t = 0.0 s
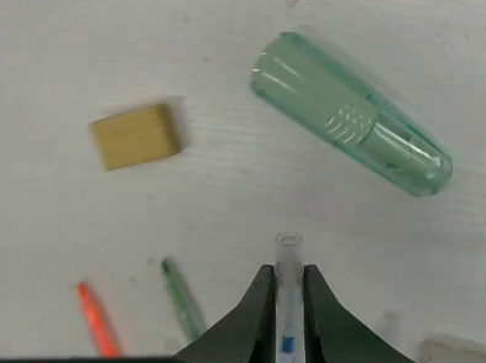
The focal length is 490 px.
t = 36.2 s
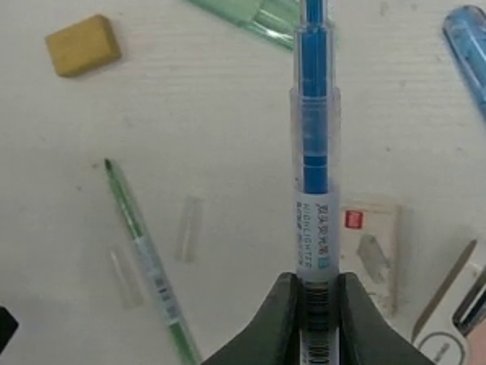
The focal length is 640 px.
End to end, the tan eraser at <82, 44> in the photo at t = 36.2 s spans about 3.6 cm.
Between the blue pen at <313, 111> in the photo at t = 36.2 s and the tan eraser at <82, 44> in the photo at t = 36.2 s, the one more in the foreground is the blue pen.
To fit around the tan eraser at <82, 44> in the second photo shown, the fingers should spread 2.4 cm.
